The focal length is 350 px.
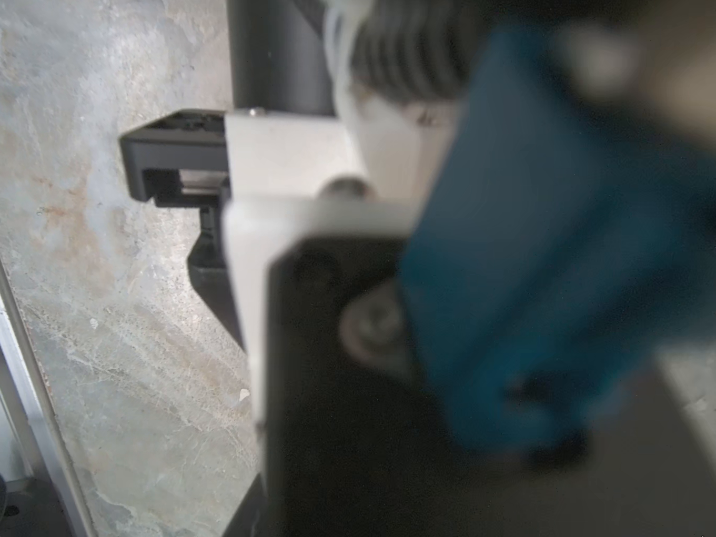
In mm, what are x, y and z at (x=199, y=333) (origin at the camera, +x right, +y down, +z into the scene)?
(-83, 32, 180)

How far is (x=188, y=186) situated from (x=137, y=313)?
0.112 meters

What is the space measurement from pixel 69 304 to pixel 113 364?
0.036 m

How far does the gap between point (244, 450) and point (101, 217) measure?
0.449ft

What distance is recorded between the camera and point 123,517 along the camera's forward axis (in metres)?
0.193

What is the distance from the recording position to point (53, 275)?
16.6 centimetres

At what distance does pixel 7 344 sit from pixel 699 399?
390 mm

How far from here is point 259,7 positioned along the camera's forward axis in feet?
0.265

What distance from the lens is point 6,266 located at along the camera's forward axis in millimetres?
162

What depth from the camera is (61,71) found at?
151 mm

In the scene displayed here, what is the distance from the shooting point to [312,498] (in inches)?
1.28

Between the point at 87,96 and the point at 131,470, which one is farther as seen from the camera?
the point at 131,470

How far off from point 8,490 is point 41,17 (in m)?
0.217

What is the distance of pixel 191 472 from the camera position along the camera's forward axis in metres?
0.193

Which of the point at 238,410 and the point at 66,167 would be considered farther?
the point at 238,410

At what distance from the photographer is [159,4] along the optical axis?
0.497 ft

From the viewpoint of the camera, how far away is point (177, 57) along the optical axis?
0.512 ft

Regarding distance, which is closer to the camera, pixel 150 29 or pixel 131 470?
pixel 150 29

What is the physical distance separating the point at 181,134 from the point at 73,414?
178 millimetres

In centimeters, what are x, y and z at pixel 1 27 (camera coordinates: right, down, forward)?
(-15.1, -9.5, 14.5)

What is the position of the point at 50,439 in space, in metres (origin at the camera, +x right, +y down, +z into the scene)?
(-0.167, 0.087, 0.179)
